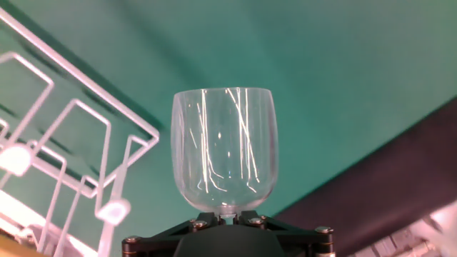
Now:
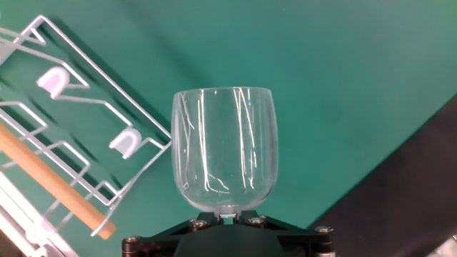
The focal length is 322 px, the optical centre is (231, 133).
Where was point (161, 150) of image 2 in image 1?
[145, 147]
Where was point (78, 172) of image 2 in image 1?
[59, 167]
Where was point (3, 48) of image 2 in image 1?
out of view
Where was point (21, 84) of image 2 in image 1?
out of view
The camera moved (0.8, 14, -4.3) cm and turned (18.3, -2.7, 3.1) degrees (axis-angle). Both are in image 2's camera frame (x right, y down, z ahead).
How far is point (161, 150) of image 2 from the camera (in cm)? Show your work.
Match in image 1: (145, 147)
Lens distortion: small
Without the rotation = (145, 147) rotated by (-18.3, 2.7, -3.1) degrees = (160, 259)
Shift in y = 259 - 150 = 109 px
Pixels from centre = 259 - 133 = 126 px
Depth = (focal length * move down - pixels from centre * move ahead) / shift = (322 * 14 - 126 * (-4.3)) / 109 = (4508 - (-541.8)) / 109 = 5049.8 / 109 = 46.3 cm
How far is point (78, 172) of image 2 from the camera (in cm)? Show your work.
Match in image 1: (59, 167)
Lens distortion: small
Without the rotation = (59, 167) rotated by (-18.3, 2.7, -3.1) degrees = (68, 286)
Shift in y = 286 - 172 = 114 px
Pixels from centre = 286 - 133 = 153 px
Depth = (focal length * move down - pixels from centre * move ahead) / shift = (322 * 14 - 153 * (-4.3)) / 114 = (4508 - (-657.9)) / 114 = 5165.9 / 114 = 45.3 cm
